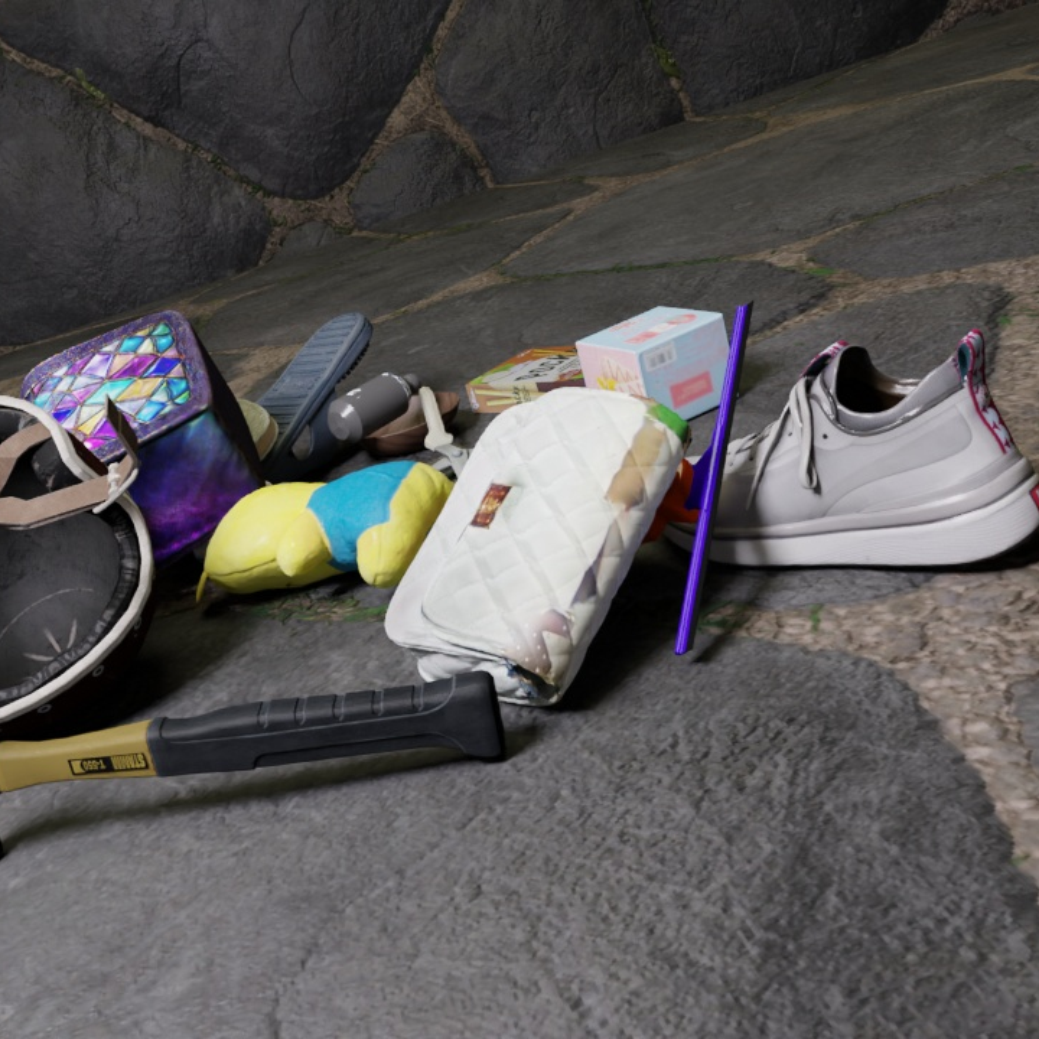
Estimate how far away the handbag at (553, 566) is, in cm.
79.3
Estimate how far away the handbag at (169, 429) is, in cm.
114.5
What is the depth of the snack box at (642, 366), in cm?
115.2
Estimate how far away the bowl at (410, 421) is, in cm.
131.5
